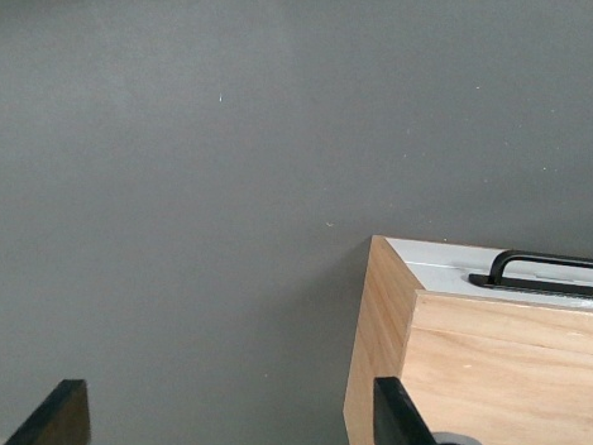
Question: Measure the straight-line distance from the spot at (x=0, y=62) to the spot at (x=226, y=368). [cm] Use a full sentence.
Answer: A string stretched from the spot at (x=0, y=62) to the spot at (x=226, y=368) would measure 48.0 cm.

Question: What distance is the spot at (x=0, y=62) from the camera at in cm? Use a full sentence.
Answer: The distance between the lens and the spot at (x=0, y=62) is 56.4 cm.

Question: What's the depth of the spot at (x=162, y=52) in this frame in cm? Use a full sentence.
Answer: The distance from the camera to the spot at (x=162, y=52) is 56.9 cm.

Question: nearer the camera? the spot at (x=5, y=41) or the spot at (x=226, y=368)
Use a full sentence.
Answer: Of the spot at (x=5, y=41) and the spot at (x=226, y=368), the camera is closer to the spot at (x=5, y=41).

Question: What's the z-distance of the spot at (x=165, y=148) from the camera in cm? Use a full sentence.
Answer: The spot at (x=165, y=148) lies at roughly 59.3 cm from the camera.

